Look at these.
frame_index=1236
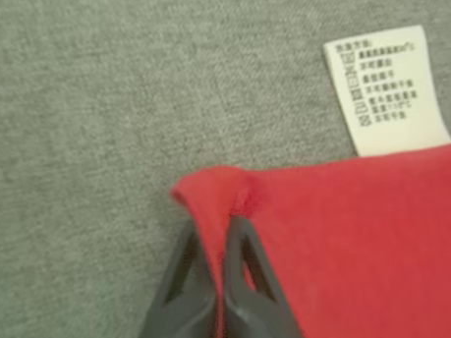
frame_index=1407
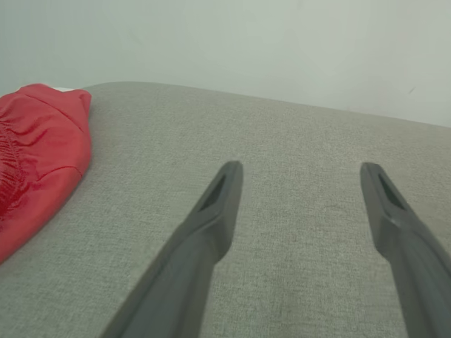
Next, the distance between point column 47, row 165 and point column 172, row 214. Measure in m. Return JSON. {"result_m": 0.11}
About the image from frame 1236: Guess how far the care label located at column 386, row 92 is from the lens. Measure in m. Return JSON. {"result_m": 0.13}
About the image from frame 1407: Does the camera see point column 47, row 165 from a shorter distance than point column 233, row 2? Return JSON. {"result": true}
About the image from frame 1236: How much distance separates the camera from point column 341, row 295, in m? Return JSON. {"result_m": 0.10}
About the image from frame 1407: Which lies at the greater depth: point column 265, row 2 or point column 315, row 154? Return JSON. {"result": "point column 265, row 2"}
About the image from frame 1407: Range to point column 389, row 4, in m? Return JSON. {"result_m": 0.48}
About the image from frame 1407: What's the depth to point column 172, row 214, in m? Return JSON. {"result_m": 0.24}
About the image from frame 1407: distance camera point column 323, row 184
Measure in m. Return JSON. {"result_m": 0.26}
